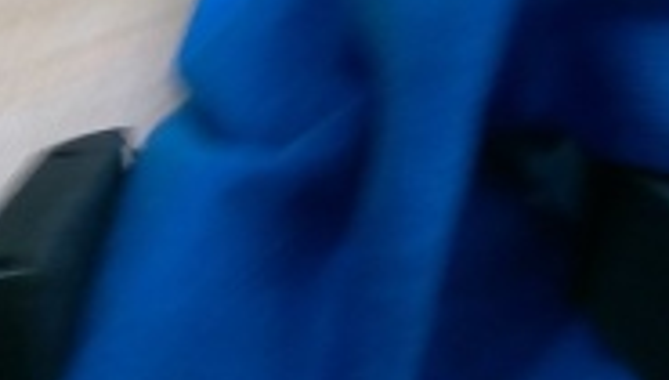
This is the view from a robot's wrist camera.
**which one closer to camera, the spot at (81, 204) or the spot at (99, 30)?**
The spot at (81, 204).

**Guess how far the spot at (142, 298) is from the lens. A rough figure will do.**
8 centimeters.

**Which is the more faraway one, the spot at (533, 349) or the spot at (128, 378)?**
The spot at (533, 349).

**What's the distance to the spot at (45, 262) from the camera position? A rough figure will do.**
7 centimeters.

